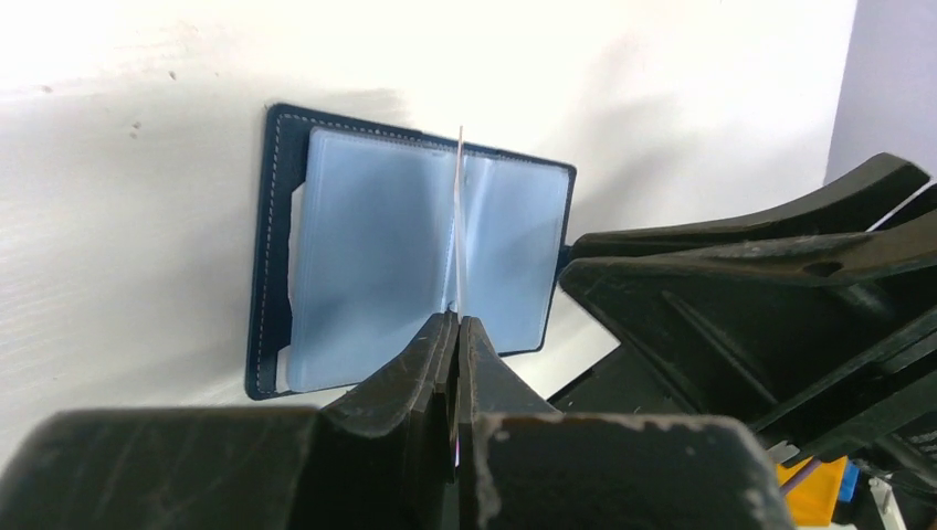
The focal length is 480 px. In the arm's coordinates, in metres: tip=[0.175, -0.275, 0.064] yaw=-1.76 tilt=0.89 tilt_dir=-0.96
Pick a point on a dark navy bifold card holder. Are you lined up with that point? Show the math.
Dark navy bifold card holder: at (359, 212)
Going straight down, the gripper lands at: (377, 283)
Error right in the picture ≈ -0.006 m
Error up in the picture ≈ 0.028 m
Picture right, in the arm's axes = (cos(yaw), sin(yaw)) = (cos(-1.76), sin(-1.76)) = (-0.188, -0.982)
Picture up, in the arm's axes = (-sin(yaw), cos(yaw)) = (0.982, -0.188)
Move = error right × picture right + error up × picture up = -0.006 × (-0.188, -0.982) + 0.028 × (0.982, -0.188) = (0.029, 0.001) m
Target = tip + move = (0.175, -0.275) + (0.029, 0.001) = (0.204, -0.274) m
Distance to move = √(0.029² + 0.001²) = 0.029 m
Lined up (within 0.02 m)? 0.029 ≥ 0.02, so no
